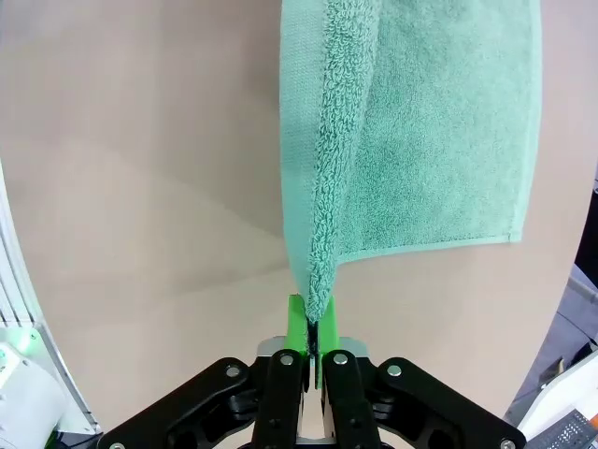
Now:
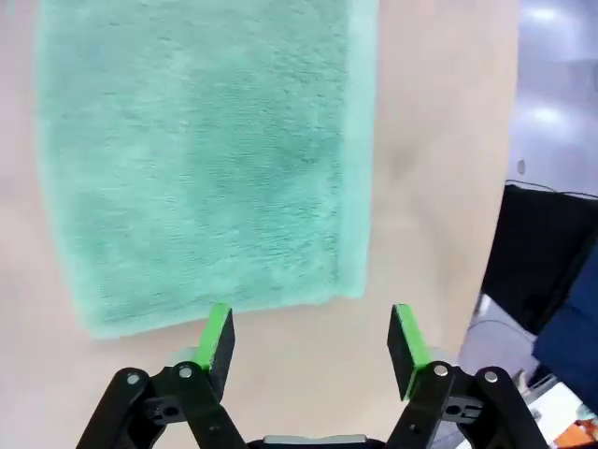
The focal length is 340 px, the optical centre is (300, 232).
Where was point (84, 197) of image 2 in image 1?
[415, 161]
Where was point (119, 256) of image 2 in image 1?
[426, 204]
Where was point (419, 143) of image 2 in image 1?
[563, 144]
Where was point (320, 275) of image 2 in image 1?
[517, 223]
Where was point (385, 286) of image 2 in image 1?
[541, 234]
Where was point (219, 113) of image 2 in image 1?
[490, 118]
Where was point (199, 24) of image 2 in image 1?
[483, 63]
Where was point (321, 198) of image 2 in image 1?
[524, 174]
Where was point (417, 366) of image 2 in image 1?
on the gripper
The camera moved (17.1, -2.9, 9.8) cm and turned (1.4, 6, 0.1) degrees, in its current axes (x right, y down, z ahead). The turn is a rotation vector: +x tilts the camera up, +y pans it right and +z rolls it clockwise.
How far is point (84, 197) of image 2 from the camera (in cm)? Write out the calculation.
Match in image 1: (415, 161)
Lens distortion: too large to triangulate
Estimated depth ≈ 14.9 cm
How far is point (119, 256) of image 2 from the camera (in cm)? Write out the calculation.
Match in image 1: (426, 204)
Lens distortion: too large to triangulate
Estimated depth ≈ 16.6 cm
